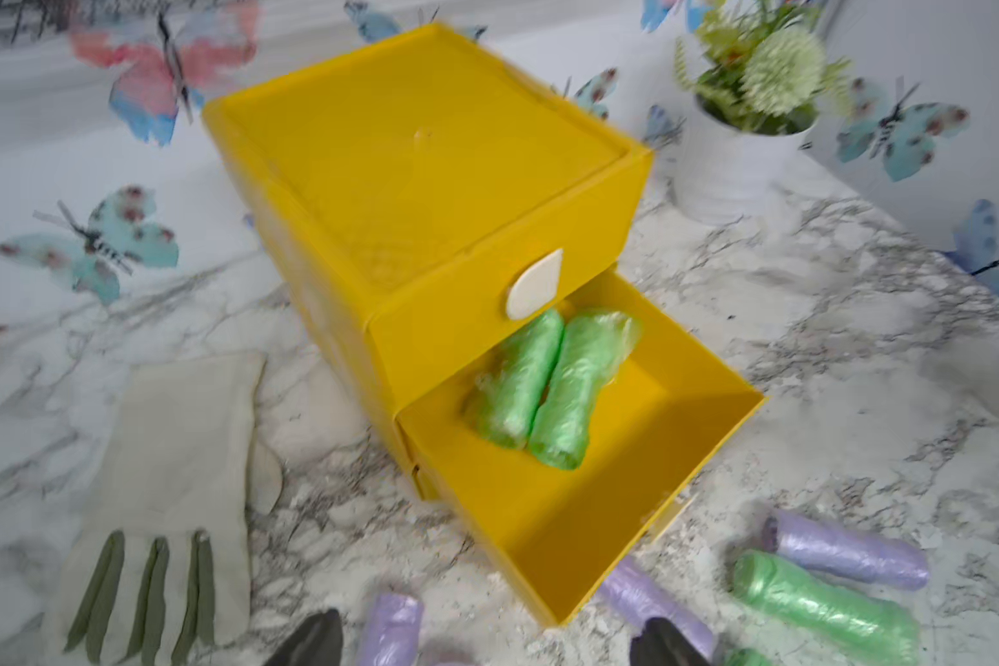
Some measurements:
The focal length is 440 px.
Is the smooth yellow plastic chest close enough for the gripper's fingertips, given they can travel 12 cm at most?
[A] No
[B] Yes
A
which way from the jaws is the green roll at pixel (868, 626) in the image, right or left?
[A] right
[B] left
A
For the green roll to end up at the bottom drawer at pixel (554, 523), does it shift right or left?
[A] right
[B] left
B
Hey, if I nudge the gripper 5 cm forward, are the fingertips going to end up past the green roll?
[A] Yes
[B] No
B
